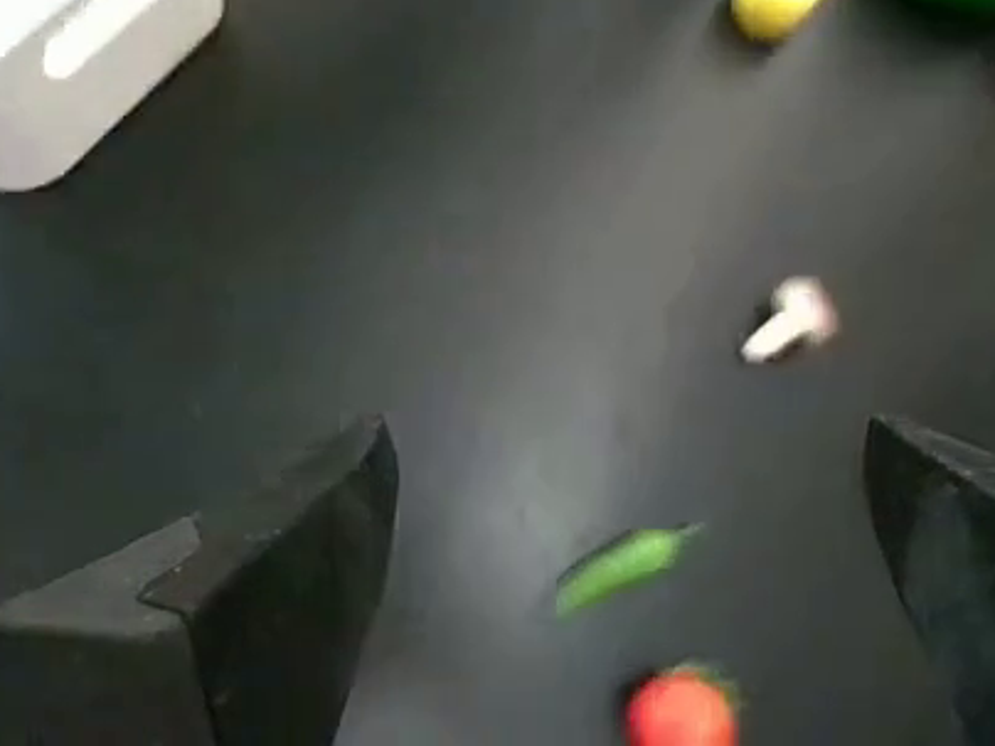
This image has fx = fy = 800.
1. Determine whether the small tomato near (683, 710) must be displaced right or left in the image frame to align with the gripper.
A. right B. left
B
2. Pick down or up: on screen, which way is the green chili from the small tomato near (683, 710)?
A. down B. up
B
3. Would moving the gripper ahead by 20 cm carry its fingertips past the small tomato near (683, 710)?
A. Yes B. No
A
